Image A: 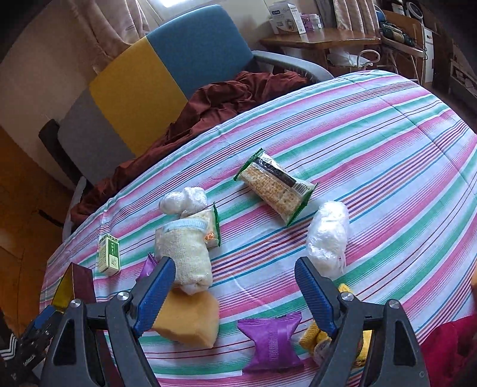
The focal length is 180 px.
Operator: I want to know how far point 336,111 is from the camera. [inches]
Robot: Approximately 10.0 inches.
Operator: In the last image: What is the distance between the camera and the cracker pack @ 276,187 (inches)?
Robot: Approximately 8.0 inches.
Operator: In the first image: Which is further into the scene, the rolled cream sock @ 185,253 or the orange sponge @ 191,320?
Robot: The rolled cream sock.
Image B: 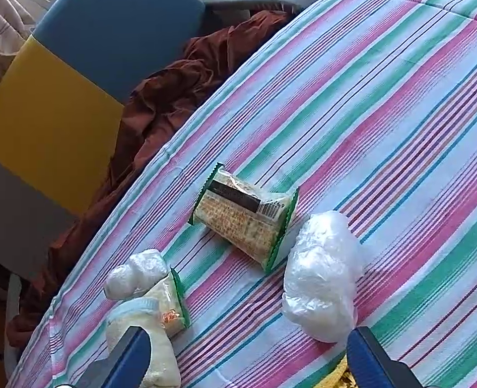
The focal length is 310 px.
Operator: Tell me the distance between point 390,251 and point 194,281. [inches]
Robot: Approximately 6.4 inches.
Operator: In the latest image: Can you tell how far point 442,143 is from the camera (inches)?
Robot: Approximately 6.9 inches.
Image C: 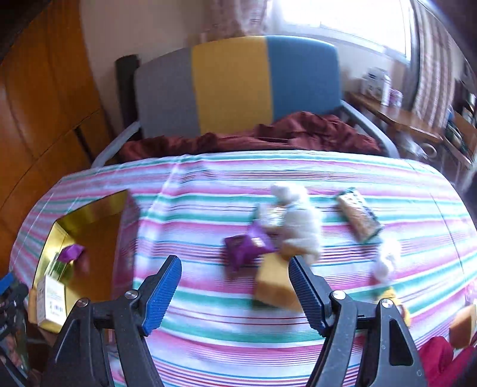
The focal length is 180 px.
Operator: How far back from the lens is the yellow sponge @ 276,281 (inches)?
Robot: Approximately 7.0 inches.
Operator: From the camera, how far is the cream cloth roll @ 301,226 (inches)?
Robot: Approximately 8.3 inches.
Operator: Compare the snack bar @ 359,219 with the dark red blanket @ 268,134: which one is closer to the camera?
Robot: The snack bar.
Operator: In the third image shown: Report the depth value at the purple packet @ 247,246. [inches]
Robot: Approximately 8.9 inches.
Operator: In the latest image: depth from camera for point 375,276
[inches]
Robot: Approximately 7.3 inches.
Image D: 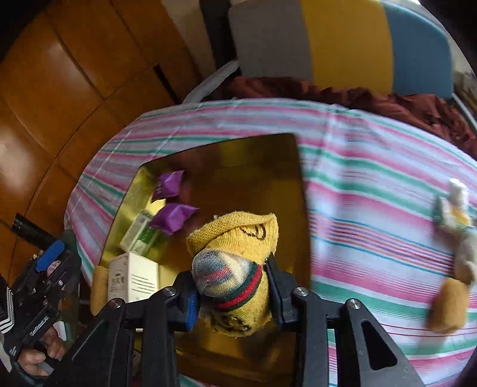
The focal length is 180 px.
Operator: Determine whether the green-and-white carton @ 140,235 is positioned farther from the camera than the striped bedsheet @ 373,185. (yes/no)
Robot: Yes.
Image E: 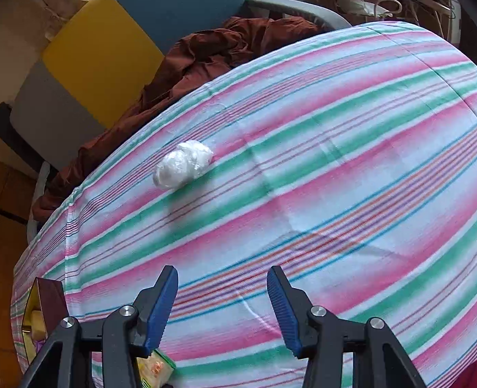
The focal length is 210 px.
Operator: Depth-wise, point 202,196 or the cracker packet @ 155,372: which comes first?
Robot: The cracker packet @ 155,372.
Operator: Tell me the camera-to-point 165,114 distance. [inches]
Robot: Approximately 12.0 inches.
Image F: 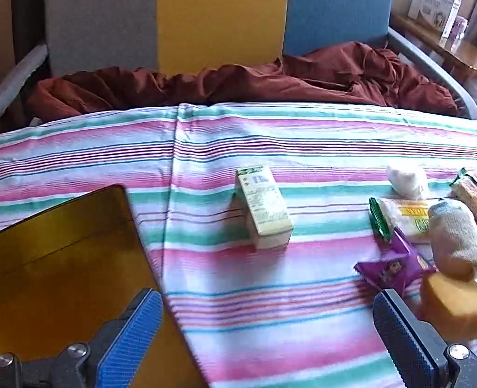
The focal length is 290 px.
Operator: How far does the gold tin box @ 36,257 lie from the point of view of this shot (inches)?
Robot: Approximately 8.8 inches.
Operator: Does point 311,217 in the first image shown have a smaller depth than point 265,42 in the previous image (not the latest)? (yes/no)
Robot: Yes.
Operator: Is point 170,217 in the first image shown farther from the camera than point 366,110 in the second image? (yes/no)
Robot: Yes.
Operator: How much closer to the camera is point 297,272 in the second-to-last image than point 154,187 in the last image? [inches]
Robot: 5.2 inches.
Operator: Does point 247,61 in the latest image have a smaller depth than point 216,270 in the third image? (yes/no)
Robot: No.
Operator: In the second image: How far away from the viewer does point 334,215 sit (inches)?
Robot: Approximately 6.8 inches.
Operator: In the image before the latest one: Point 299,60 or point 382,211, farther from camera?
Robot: Point 299,60.
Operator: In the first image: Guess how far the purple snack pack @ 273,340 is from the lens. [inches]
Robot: Approximately 4.6 inches.
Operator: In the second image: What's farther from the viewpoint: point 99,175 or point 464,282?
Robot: Point 99,175.
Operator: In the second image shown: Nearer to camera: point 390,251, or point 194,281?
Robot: Point 390,251.
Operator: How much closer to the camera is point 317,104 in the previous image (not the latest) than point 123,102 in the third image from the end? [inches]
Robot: 20.7 inches.
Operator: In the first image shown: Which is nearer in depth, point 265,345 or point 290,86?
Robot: Point 265,345.
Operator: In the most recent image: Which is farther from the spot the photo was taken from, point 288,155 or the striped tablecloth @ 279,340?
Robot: Point 288,155.
